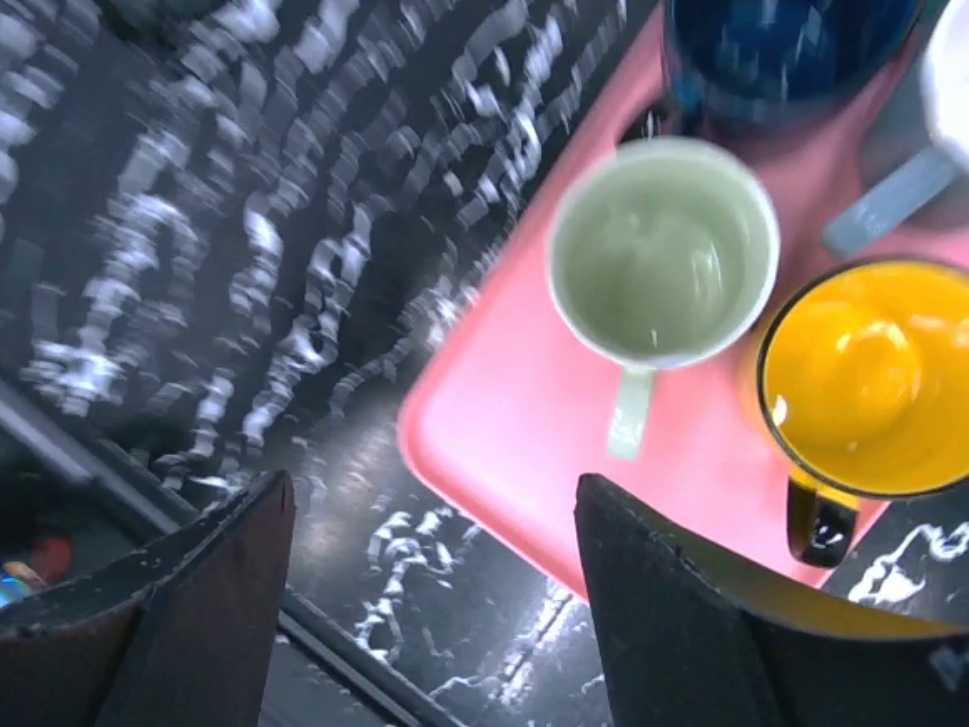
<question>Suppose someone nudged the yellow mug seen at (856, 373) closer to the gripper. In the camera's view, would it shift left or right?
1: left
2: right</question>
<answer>1</answer>
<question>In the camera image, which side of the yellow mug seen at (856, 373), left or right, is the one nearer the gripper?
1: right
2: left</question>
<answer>2</answer>
